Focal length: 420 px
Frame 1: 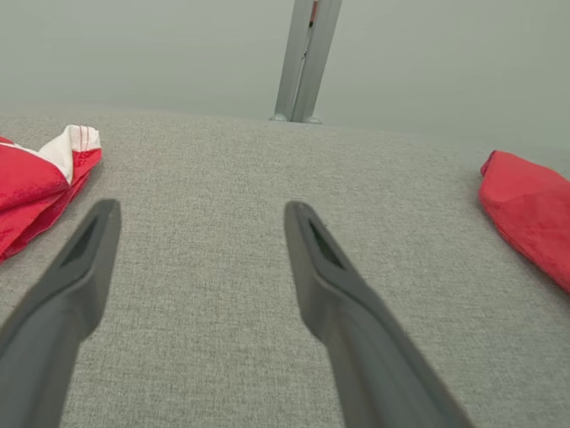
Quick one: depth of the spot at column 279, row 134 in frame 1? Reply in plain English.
Close to 42 cm.

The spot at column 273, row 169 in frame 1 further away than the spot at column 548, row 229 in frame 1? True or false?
True.

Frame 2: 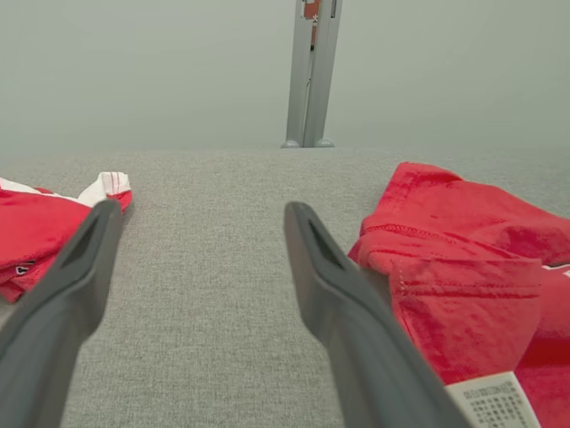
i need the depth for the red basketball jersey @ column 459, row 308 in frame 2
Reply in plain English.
About 21 cm.

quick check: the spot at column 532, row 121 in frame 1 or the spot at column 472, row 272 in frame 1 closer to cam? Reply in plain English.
The spot at column 472, row 272 in frame 1 is closer to the camera.

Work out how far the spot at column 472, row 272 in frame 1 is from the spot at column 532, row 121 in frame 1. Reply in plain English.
About 73 cm apart.

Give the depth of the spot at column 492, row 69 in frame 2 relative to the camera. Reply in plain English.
83 cm or so.

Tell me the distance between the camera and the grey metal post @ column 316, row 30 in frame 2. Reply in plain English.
73 cm or so.

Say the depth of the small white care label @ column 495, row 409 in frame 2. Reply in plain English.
18 cm, roughly.

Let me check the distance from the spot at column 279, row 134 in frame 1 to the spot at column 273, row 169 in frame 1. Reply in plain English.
Best guess: 8 cm.

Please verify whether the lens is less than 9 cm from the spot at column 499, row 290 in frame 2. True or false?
False.

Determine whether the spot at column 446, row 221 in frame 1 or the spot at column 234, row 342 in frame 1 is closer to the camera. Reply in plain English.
Going with the spot at column 234, row 342 in frame 1.

